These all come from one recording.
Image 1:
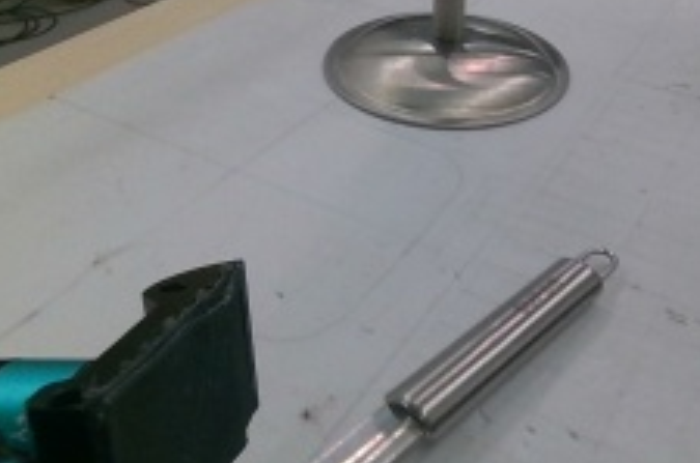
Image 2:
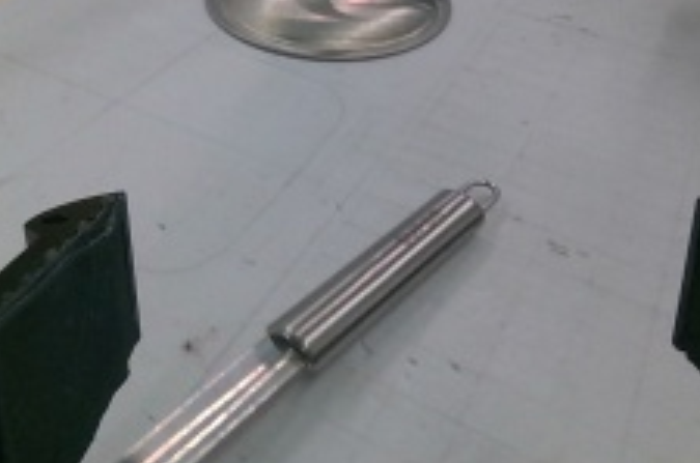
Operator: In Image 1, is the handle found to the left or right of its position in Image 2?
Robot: Right
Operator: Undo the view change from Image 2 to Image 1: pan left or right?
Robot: Right
